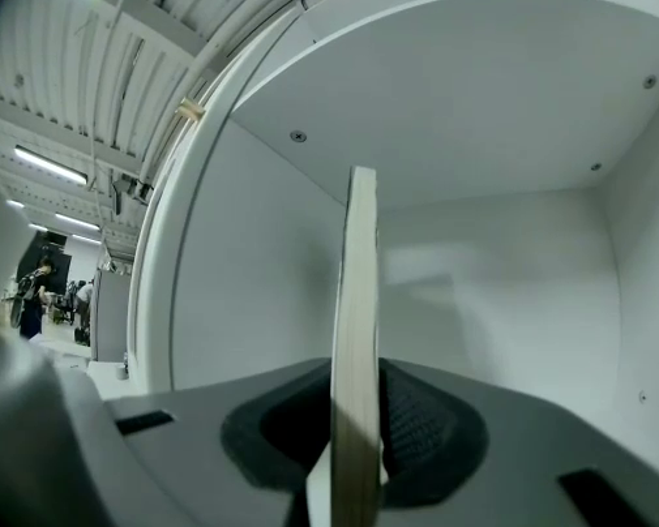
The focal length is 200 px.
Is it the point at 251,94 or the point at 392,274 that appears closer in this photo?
the point at 251,94

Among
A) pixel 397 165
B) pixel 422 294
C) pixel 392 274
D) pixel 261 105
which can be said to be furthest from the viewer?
pixel 392 274

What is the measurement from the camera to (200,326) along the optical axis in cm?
12.4

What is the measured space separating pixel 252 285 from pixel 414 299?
20.2 centimetres

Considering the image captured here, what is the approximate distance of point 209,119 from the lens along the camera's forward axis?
0.128 metres

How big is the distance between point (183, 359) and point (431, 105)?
0.251 meters

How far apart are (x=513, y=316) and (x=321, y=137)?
289mm

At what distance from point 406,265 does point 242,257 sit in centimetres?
21.0

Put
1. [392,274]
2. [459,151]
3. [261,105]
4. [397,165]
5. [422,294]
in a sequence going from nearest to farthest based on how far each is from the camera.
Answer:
[261,105]
[459,151]
[397,165]
[422,294]
[392,274]

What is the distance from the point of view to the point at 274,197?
18.3 centimetres

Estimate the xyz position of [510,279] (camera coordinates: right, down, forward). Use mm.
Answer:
(218, 21, 180)

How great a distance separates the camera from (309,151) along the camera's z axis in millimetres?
182

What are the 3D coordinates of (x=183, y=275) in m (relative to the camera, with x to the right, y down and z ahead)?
(-0.097, 0.008, 0.118)

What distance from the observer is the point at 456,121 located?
0.119m

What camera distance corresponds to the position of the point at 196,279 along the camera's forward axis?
125mm

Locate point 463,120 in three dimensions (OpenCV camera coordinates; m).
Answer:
(0.106, -0.117, 0.116)

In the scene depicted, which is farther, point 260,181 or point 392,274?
point 392,274

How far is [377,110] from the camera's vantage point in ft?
0.416

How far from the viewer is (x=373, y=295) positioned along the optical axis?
9.5cm

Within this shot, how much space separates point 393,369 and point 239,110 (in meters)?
0.215

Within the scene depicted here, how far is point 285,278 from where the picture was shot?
0.631ft

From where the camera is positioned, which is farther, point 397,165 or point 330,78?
point 397,165

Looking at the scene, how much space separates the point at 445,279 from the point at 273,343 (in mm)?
217
